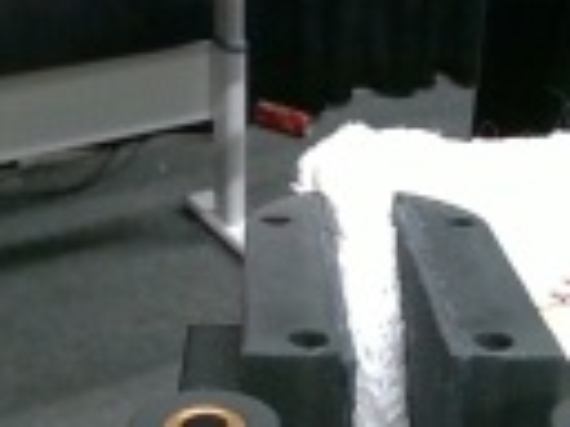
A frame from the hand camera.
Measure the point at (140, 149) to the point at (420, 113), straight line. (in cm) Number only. 71.0
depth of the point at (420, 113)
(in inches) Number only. 95.2
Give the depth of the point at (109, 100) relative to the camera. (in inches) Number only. 66.4
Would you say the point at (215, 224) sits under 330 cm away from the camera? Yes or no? yes
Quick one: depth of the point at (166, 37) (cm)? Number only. 199.6
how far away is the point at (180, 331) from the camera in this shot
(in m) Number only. 1.611
